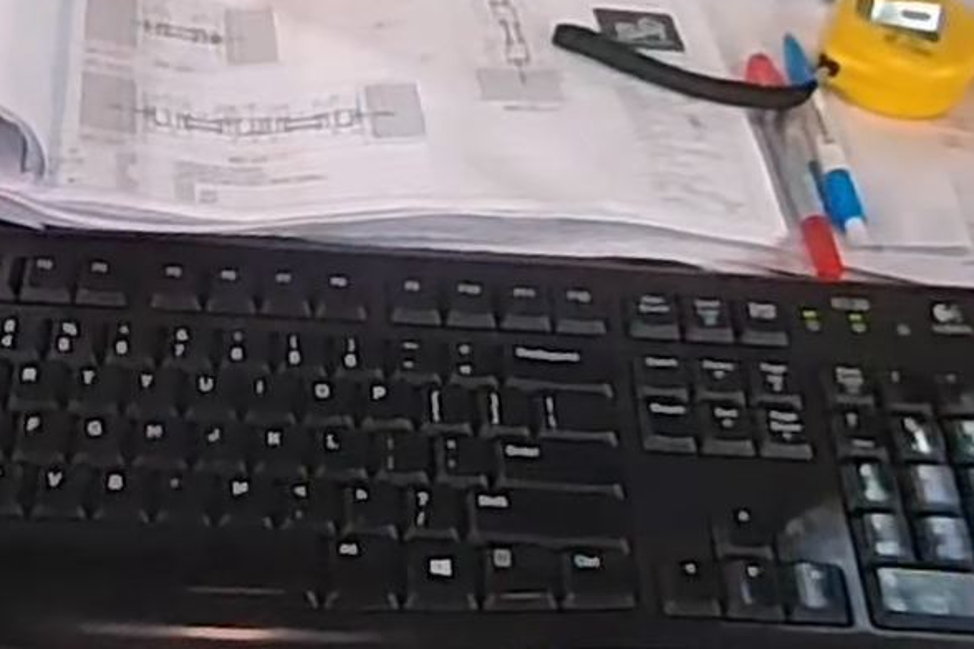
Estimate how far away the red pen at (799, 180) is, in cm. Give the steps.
Edges: (762, 52), (823, 279)
Real span across the line of sight ≈ 9.2 cm
Apparent span = √((823 - 762)² + (279 - 52)²) = 235 px
Focal length ≈ 1270 px
Depth = focal length × real span / apparent span = 1270 × 9.2 / 235 = 49.7 cm
